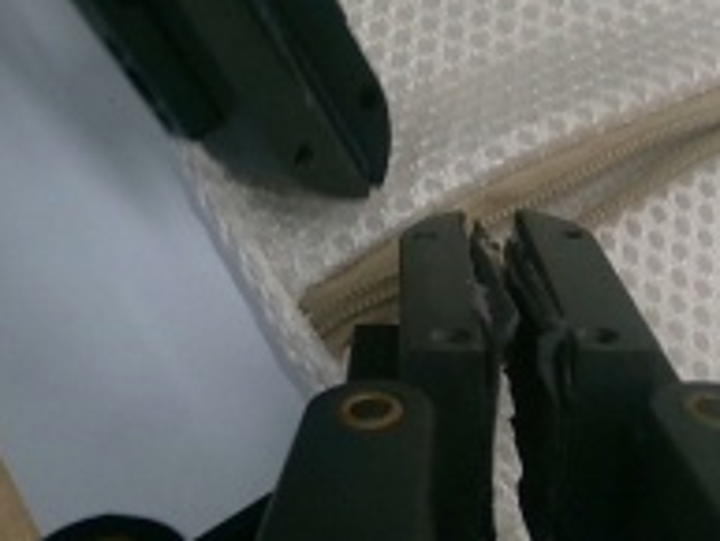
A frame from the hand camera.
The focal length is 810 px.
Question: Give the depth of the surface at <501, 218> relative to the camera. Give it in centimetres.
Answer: 10.4 cm

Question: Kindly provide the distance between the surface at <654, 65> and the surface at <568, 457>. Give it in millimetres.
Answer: 63 mm

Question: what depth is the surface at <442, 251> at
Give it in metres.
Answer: 0.092 m

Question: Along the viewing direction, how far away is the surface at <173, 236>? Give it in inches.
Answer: 4.8 in

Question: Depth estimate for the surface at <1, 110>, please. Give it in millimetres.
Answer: 124 mm

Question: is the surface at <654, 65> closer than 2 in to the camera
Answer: no

